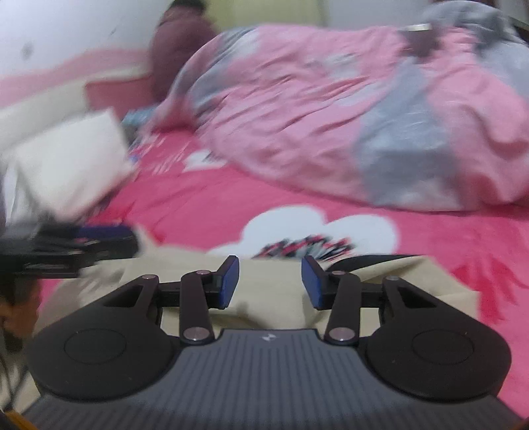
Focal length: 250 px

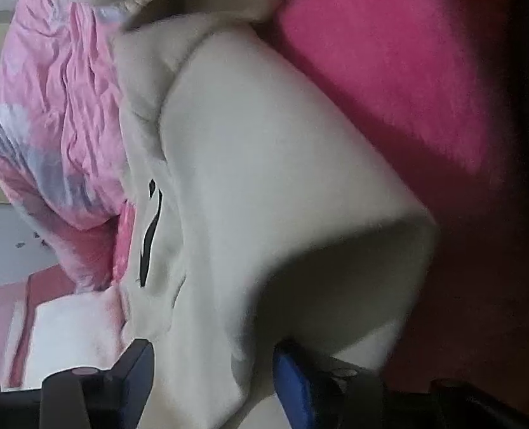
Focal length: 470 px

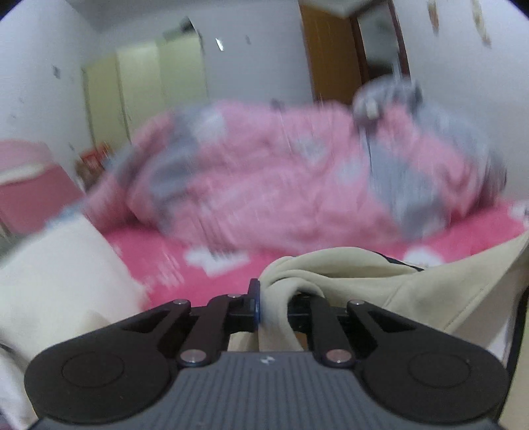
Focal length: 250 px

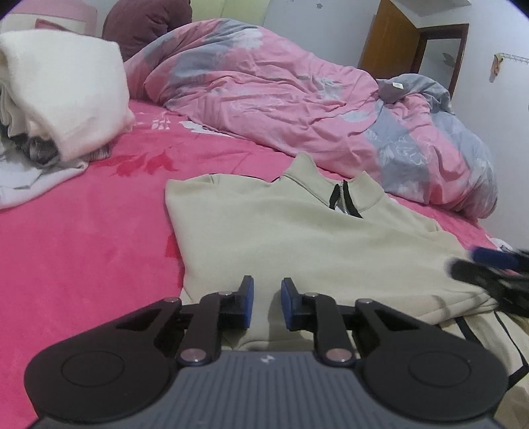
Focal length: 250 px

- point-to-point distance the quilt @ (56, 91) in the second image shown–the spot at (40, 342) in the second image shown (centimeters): 55
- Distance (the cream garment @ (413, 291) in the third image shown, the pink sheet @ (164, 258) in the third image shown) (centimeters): 57
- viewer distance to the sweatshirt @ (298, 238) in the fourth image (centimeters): 22
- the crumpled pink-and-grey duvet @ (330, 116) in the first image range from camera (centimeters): 33
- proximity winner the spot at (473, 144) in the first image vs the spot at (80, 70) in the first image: spot at (473, 144) in the first image
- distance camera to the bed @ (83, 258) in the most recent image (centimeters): 15
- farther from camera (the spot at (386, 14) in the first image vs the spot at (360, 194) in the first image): spot at (386, 14) in the first image
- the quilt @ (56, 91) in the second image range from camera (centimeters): 97
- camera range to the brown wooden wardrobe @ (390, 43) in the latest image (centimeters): 167
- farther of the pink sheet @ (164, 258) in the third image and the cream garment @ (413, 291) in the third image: pink sheet
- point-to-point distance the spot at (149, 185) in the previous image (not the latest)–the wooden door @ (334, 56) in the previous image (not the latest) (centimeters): 218
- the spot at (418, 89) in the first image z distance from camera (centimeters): 26
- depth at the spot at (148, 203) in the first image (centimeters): 36
